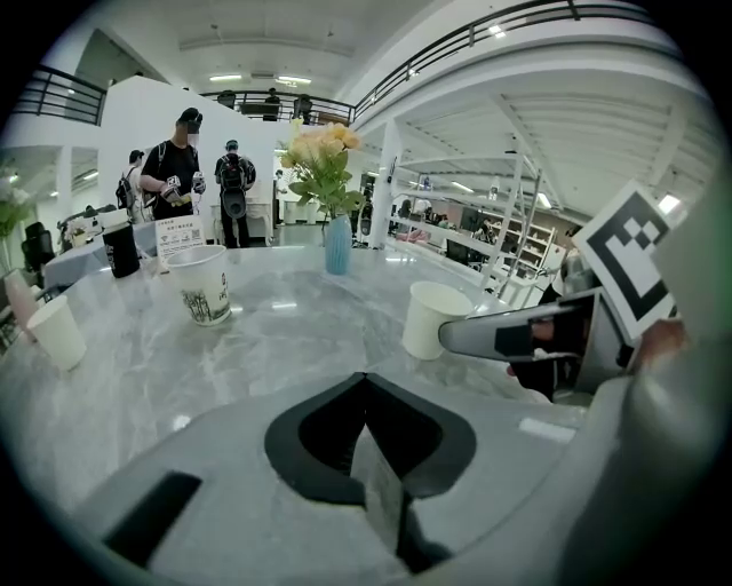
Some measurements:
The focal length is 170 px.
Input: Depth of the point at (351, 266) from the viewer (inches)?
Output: 16.9 inches
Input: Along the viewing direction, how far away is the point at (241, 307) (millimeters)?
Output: 221 millimeters
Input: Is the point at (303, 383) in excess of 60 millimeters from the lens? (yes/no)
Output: yes
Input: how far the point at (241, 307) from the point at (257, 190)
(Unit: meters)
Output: 3.431 meters
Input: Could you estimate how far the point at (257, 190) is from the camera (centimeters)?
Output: 256.0 centimeters
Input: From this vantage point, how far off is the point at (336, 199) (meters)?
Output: 0.302 meters
